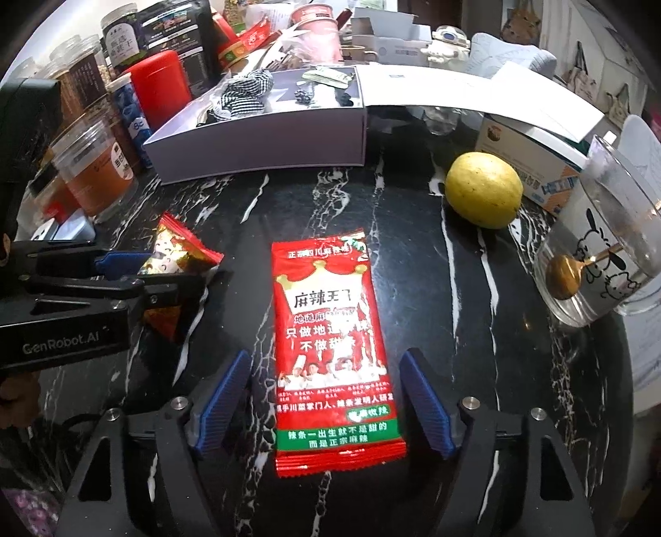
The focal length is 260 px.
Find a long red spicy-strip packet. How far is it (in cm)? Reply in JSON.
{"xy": [336, 416], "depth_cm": 10.0}
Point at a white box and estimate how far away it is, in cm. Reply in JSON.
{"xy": [521, 151], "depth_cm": 15.9}
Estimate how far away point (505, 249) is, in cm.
15.5
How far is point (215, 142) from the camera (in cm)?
19.2
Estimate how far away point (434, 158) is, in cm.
21.9
